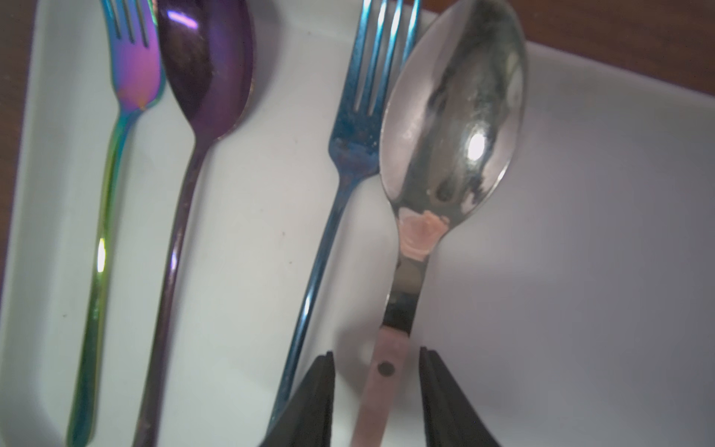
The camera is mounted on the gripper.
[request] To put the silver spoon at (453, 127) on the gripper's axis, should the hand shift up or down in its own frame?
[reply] Up.
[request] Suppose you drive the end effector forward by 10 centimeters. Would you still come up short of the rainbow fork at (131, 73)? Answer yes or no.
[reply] No.
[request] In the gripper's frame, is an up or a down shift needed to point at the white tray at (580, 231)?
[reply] Up.
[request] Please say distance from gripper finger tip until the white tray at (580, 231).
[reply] 8.9 centimeters.
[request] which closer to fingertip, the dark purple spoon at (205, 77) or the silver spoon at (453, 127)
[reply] The silver spoon.
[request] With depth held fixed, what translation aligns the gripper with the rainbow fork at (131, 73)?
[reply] 9.5 centimeters to the left; 9.4 centimeters up.
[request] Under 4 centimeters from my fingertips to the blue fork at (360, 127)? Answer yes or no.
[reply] No.
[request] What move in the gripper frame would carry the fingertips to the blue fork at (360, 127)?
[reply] 0.3 centimeters to the left; 7.7 centimeters up; 3.3 centimeters forward.
